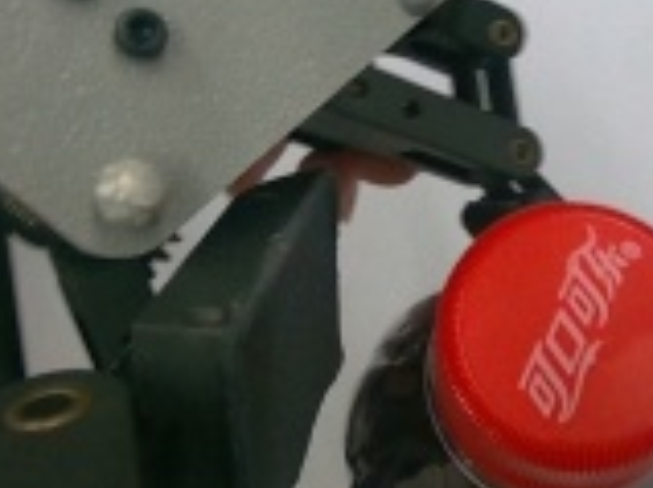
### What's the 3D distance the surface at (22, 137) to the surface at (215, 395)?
5.9 cm

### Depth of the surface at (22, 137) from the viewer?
11.9 cm

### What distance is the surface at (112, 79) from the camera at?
11.9 cm

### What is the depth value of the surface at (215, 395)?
7.3 cm

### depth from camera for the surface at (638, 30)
33.5 cm

